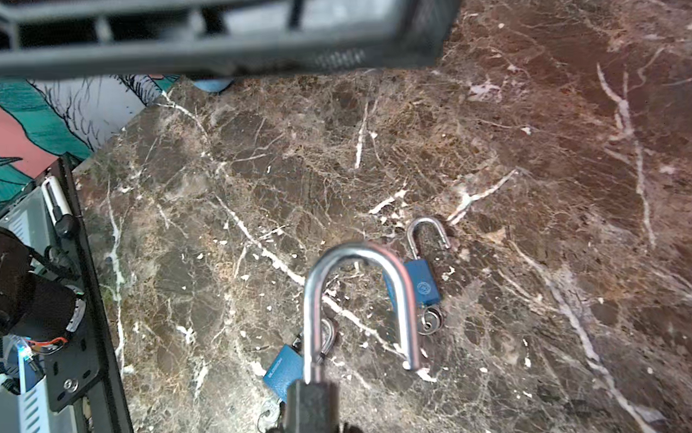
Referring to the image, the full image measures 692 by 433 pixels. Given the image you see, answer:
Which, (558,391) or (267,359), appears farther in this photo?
(267,359)

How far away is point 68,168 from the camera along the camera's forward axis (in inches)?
22.11

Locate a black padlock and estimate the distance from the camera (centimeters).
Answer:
[310,409], 7.9 centimeters

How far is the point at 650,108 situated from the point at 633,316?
16.8 cm

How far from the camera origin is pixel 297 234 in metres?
0.371

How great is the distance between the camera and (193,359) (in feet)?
1.104

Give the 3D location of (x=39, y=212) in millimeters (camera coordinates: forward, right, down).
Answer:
(520, -475, -5)

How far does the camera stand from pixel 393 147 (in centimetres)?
38.7

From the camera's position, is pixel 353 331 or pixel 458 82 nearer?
pixel 353 331

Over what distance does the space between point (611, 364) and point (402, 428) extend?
5.60 inches

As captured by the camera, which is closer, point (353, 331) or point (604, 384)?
point (604, 384)

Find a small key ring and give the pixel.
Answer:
(431, 321)

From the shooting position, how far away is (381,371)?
286 millimetres

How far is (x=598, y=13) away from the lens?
1.280 feet

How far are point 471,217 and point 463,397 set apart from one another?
0.449 ft

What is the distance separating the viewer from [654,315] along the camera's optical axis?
259 millimetres

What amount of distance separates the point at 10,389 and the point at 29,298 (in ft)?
0.433

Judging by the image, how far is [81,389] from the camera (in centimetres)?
34.7

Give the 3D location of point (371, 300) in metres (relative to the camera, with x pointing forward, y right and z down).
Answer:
(0.316, 0.020, 0.069)
